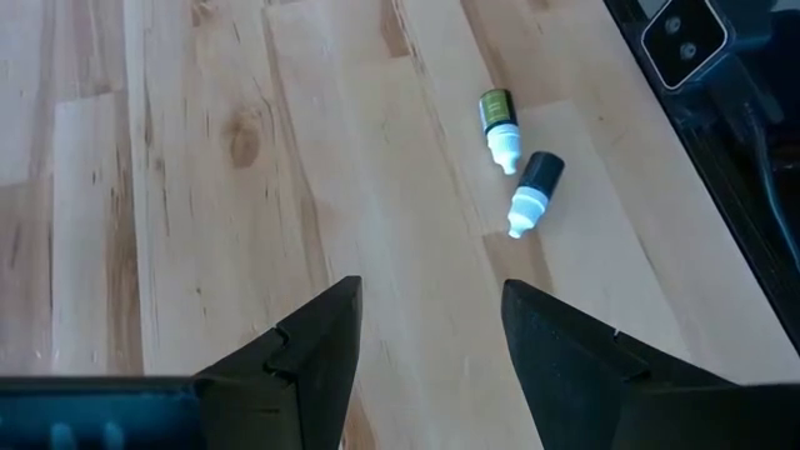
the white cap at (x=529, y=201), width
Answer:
0.015 metres
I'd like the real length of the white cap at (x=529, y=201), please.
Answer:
0.027 metres
